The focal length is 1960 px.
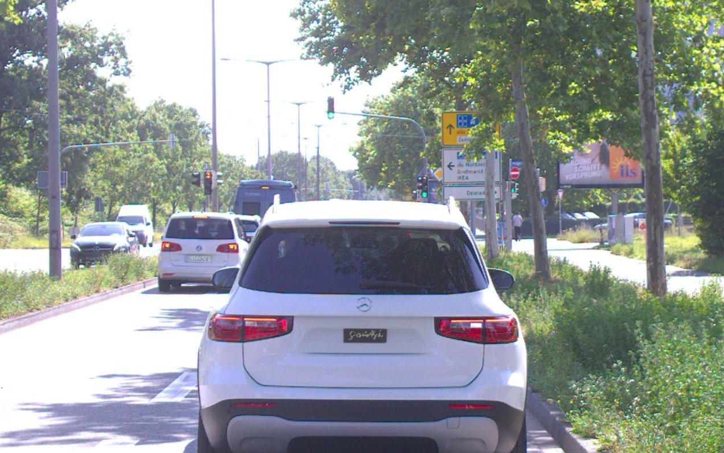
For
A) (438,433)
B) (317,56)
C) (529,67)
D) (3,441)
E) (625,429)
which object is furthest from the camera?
(317,56)

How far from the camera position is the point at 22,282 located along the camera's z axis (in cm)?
2719

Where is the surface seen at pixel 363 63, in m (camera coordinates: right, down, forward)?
(0.05, -5.37, 65.29)

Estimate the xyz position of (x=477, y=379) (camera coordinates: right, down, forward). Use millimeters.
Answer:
(602, 795, 10232)

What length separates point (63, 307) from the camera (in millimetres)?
29008

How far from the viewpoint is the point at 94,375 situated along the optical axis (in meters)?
19.0

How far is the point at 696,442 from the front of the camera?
11659 mm

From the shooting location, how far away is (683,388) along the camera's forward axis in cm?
1167

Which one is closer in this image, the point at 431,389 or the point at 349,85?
the point at 431,389

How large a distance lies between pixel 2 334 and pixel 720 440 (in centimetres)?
1582

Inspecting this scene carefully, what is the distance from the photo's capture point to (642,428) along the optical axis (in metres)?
12.0

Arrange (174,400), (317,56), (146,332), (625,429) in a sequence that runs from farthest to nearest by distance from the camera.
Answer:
1. (317,56)
2. (146,332)
3. (174,400)
4. (625,429)

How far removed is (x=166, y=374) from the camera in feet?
63.3

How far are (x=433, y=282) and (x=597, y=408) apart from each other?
3437 mm

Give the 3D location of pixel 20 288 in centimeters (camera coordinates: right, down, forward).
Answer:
(-459, 83, 2648)

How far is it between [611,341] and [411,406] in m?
6.88

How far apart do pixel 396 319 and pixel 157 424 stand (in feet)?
15.7

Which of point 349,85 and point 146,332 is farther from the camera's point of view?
point 349,85

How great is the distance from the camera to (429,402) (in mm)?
10146

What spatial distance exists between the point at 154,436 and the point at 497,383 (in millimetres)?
4186

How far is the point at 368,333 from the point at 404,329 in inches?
7.4

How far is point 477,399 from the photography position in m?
10.2

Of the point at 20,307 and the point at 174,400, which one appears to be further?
the point at 20,307
